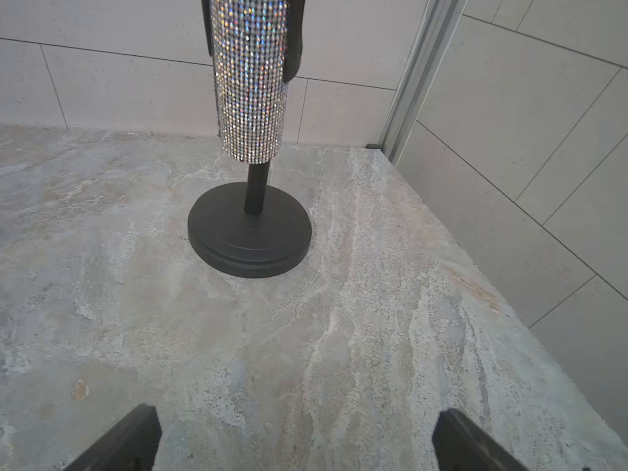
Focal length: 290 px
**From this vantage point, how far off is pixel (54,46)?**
298 millimeters.

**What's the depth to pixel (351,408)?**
183 millimeters or so.

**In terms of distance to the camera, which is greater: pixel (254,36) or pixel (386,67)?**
That's pixel (386,67).

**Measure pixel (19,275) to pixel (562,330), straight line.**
460 millimeters or so.

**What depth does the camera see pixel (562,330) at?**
I'd say 285 millimeters.

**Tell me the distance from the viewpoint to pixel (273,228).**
Pixel (273,228) sits about 265 millimeters away.

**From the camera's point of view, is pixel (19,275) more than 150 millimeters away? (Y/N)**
Y

